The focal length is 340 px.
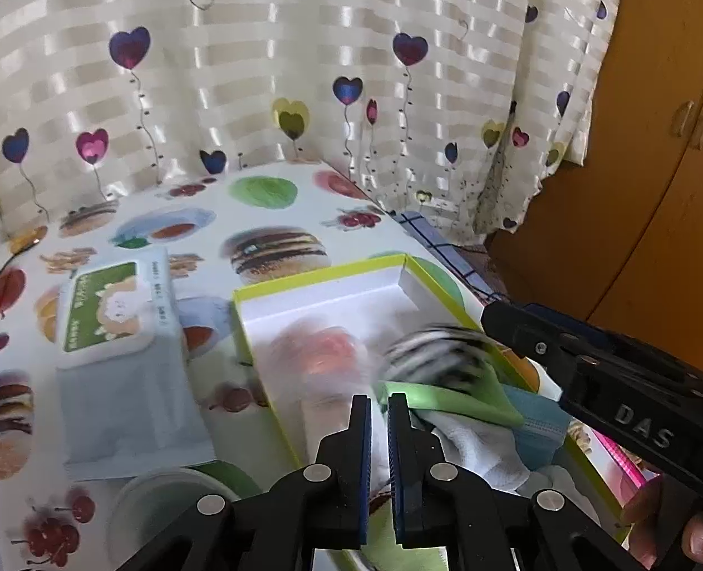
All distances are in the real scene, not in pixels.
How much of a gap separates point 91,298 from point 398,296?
244mm

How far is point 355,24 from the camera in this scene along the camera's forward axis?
15.67 inches

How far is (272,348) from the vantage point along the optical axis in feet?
0.755

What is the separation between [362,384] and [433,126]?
607 millimetres

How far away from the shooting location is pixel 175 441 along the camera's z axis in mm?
145

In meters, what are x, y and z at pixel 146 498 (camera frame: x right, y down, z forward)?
(-0.087, 0.084, 0.101)

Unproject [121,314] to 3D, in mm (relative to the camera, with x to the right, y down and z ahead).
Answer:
(-130, 13, 162)

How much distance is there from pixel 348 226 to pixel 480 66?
49.7 centimetres

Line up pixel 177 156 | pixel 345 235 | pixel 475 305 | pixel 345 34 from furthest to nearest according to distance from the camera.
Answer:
pixel 177 156 → pixel 345 34 → pixel 345 235 → pixel 475 305

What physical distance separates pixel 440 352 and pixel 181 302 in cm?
21.0

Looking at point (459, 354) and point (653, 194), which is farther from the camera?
point (653, 194)

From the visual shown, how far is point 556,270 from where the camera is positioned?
2.739 ft

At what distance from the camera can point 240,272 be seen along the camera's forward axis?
0.999 ft

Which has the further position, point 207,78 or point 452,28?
point 452,28

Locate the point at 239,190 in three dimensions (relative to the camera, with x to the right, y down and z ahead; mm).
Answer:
(-149, -127, 427)

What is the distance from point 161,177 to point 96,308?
1.227 feet

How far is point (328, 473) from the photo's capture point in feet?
0.241

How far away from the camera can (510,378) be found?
21.2 cm

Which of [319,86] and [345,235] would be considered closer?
[345,235]

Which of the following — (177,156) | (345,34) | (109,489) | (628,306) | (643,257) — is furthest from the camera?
(628,306)

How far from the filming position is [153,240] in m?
0.328

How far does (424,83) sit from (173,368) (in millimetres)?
627

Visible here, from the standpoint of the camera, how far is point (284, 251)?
337 millimetres
